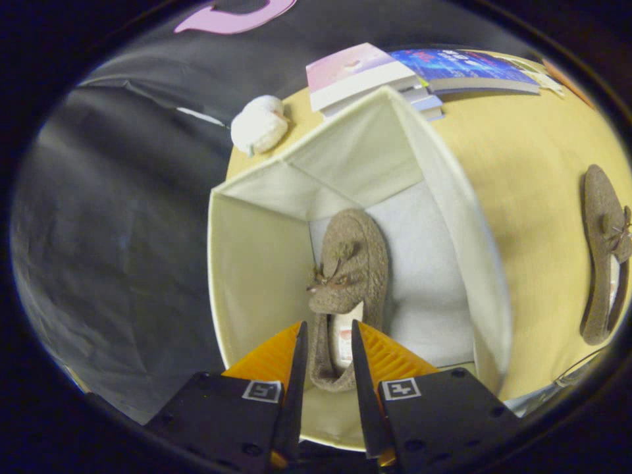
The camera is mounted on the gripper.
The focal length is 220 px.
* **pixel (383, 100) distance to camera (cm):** 10
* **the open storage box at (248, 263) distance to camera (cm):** 21
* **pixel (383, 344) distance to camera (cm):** 10
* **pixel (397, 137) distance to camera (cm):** 14
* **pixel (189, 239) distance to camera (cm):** 58
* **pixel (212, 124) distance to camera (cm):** 66
